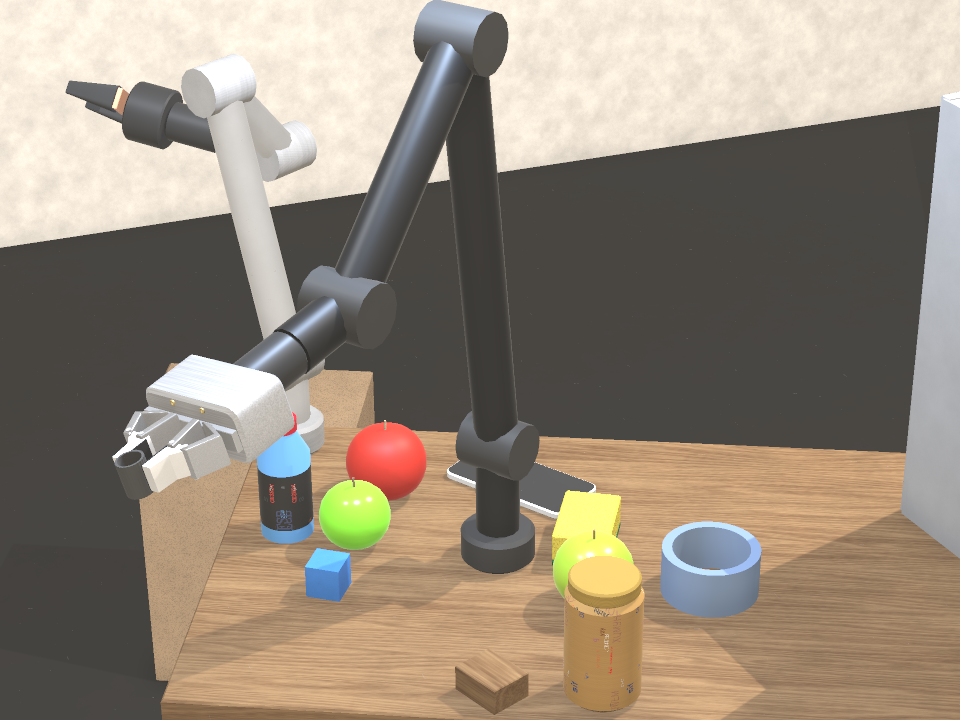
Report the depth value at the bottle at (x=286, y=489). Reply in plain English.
The depth is 7.2 ft.

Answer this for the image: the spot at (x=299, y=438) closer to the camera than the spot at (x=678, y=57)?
yes

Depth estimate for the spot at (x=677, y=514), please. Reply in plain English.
7.4 ft or so.

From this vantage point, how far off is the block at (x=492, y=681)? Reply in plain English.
Roughly 6.4 ft from the viewpoint.

